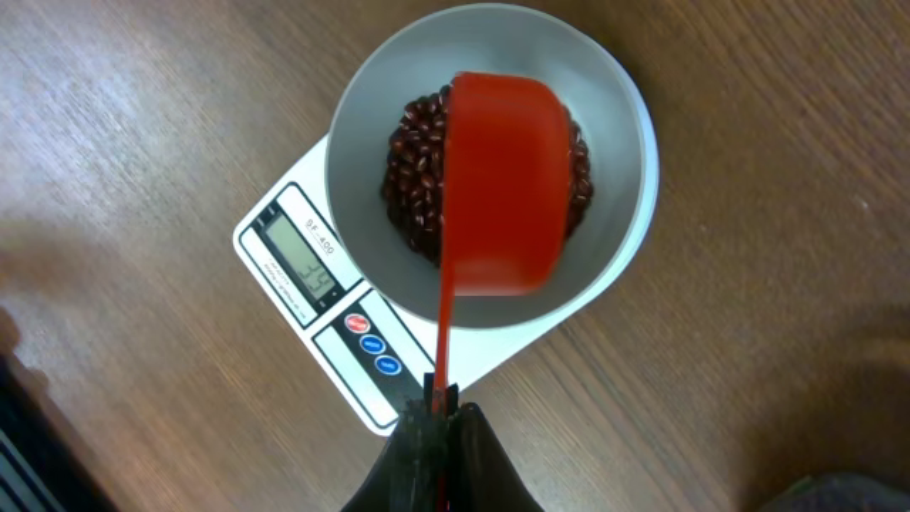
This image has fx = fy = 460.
Q1. If we only count the gripper's forward direction, how far is the bowl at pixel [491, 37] from the fingertips? Answer in a sentence.
A1. The bowl is 12.6 centimetres ahead.

Q2. need the TCP aimed at the bowl, camera frame up or down? Answer in a sentence.
A2. Shift up, then it points at the bowl.

Q3. Sideways move to line up with the display at pixel [299, 255], please. Tell me briefly.
A3. 8.7 centimetres to the left, approximately.

Q4. Is the target, the bowl, left or right of where the fingers are? Answer in a sentence.
A4. It's right for the bowl.

Q5. How far in the gripper's pointing direction does the scale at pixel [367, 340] lie beyond the fingertips? Tell me briefly.
A5. 14.3 centimetres in the pointing direction.

Q6. would 30 centimetres of forward travel leave the gripper short of the display at pixel [299, 255]
Return a boolean.
A6. false

Q7. The gripper needs to line up with the scale; what side-to-side move does that take? Tell me briefly.
A7. Estimate: 4.8 centimetres to the left.

